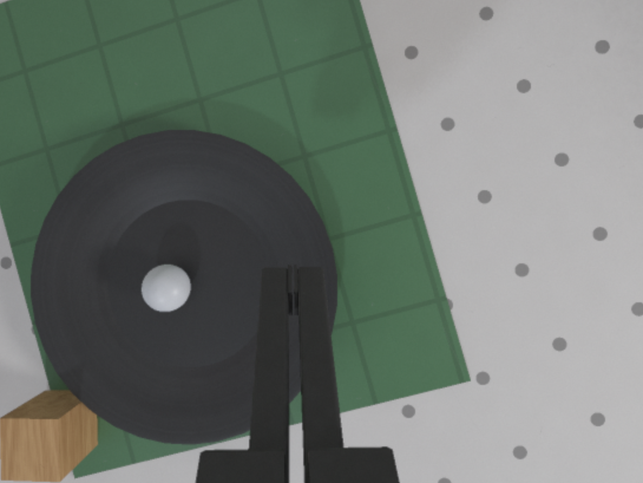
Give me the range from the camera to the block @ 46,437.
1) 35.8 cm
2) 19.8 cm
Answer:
2) 19.8 cm
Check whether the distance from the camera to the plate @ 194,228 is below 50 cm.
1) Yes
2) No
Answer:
1) Yes
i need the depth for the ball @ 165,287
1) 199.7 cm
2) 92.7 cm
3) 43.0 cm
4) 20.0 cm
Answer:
4) 20.0 cm
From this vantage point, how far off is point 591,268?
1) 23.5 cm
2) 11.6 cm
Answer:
1) 23.5 cm
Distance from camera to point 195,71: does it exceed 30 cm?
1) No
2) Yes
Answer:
1) No
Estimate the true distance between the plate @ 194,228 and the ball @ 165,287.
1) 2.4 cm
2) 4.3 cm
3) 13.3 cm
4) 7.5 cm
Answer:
2) 4.3 cm
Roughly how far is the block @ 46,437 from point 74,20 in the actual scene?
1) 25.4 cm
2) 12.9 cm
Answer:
1) 25.4 cm
